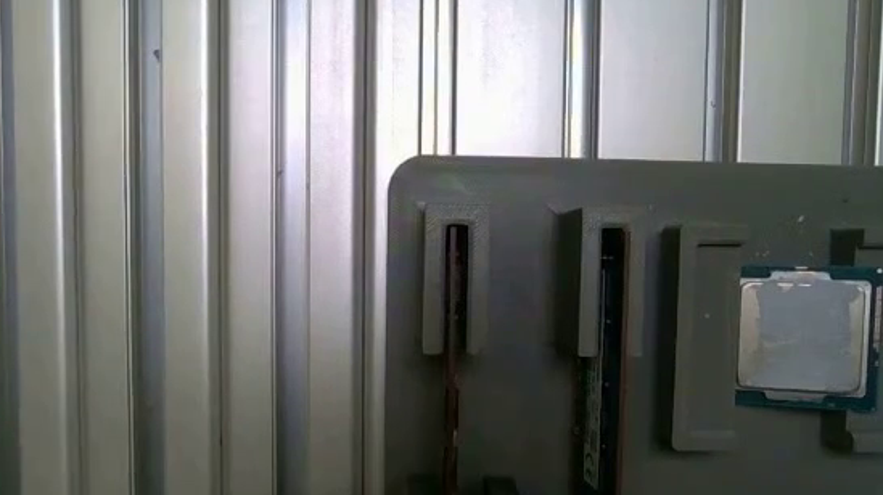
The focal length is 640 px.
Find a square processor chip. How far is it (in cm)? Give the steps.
Location: (808, 320)
Opposite edges: (739, 334), (879, 340)
Span in the image = sqrt((879 - 739)^2 + (340 - 334)^2) = 140 px
Physical span: about 3.4 cm
Distance from the camera = focal length * physical span / span in the image = 640 * 3.4 / 140 = 15.5 cm
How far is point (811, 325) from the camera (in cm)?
16.0
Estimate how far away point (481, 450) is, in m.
0.168
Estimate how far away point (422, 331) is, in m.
0.155
